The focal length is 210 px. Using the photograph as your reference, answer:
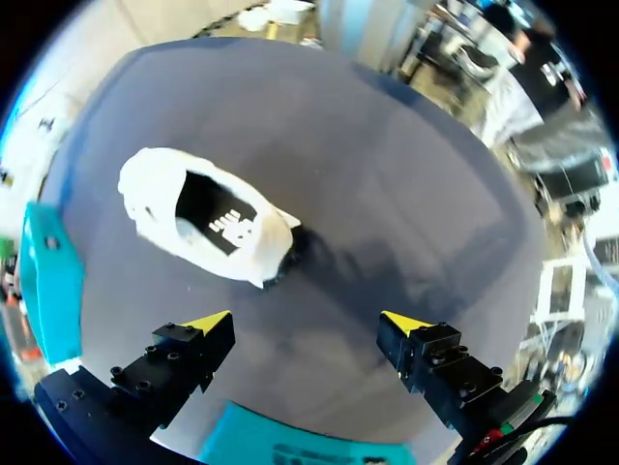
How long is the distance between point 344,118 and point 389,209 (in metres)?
0.15

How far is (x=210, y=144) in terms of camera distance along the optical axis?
26.1 cm

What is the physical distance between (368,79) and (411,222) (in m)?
0.27

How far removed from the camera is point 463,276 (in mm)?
254

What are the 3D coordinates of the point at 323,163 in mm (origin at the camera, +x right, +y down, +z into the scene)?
(21, -99, 262)

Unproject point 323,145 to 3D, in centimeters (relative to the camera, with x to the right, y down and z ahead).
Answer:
(2.2, -12.7, 26.5)

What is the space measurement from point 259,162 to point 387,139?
0.19 m

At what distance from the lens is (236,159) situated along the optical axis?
0.851 ft

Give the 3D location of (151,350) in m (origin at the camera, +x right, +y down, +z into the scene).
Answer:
(-0.063, 0.045, 0.054)

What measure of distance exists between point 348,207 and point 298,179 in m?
0.07

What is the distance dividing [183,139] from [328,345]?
379 mm

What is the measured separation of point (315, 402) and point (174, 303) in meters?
0.25

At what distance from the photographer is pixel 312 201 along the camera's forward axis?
257 millimetres

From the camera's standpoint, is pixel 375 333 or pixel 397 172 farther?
pixel 397 172

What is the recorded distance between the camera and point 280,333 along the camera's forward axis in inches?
9.38

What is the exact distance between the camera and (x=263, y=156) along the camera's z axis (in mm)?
261

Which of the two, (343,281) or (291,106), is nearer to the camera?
(343,281)

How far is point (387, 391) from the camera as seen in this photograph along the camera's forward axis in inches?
9.10

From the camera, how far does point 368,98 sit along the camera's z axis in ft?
0.91

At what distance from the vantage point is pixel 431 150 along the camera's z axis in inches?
10.77
